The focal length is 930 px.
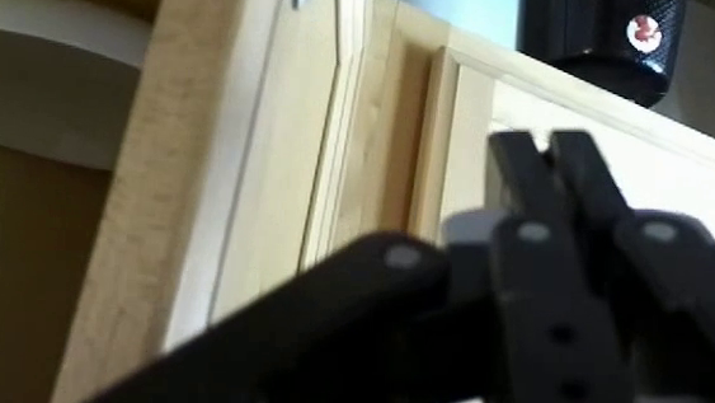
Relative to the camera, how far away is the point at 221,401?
0.096 m

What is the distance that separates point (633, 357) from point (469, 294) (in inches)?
1.05

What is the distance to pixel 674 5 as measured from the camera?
0.741 m

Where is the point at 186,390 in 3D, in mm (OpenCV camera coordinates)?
(-17, 19, 98)

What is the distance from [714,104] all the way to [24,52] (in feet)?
3.144

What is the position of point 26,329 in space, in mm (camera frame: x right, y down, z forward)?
(-248, 95, 714)

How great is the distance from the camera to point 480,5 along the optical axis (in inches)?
40.51

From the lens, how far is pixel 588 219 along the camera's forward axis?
0.464 feet

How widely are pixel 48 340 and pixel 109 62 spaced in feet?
0.943

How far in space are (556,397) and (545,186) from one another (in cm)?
5.8

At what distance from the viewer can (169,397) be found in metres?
0.096

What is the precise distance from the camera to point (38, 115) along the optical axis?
0.628 meters

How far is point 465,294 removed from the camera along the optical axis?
0.124 metres

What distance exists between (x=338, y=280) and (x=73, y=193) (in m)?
0.663

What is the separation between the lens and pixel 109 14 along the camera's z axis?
531 mm

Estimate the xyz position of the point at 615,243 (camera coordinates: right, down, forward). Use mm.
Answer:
(37, 6, 132)

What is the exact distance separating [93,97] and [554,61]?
0.381m

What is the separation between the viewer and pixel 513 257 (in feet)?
0.398
